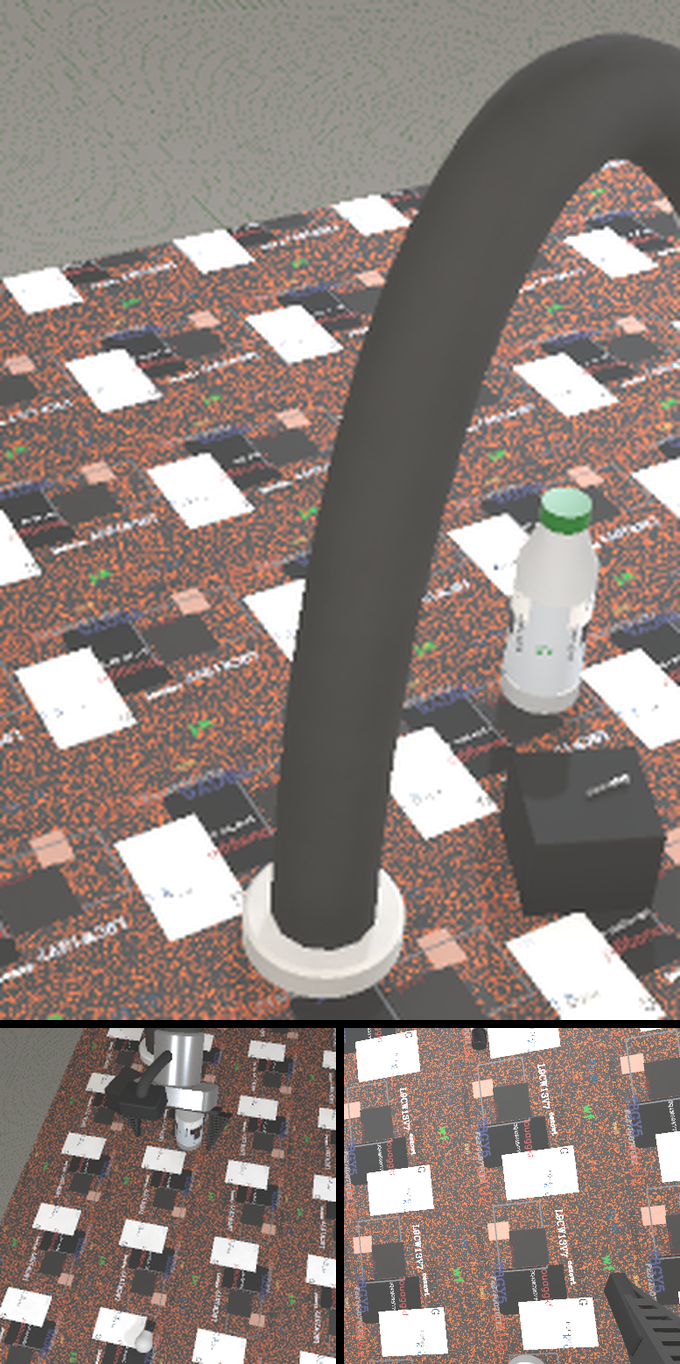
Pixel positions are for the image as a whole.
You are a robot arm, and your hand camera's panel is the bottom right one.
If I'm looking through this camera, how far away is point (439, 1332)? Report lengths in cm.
31.6 centimeters
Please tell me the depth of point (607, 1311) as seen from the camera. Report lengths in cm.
30.7 centimeters
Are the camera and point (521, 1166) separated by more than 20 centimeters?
Yes
